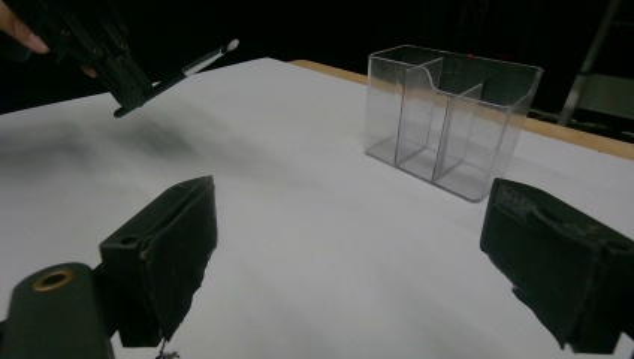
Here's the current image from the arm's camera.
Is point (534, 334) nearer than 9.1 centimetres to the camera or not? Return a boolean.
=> false
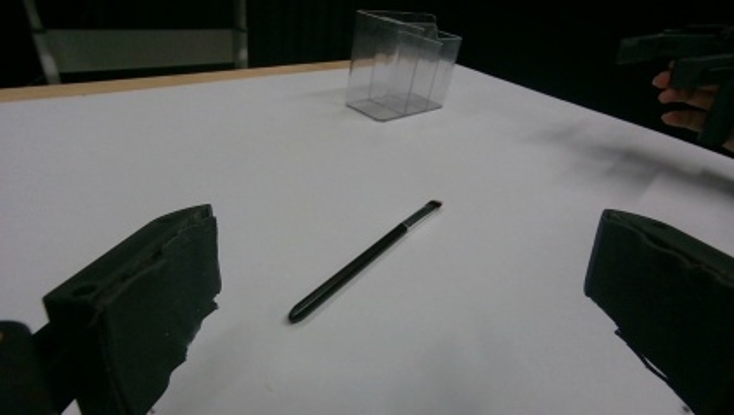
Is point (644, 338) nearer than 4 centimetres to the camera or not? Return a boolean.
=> false
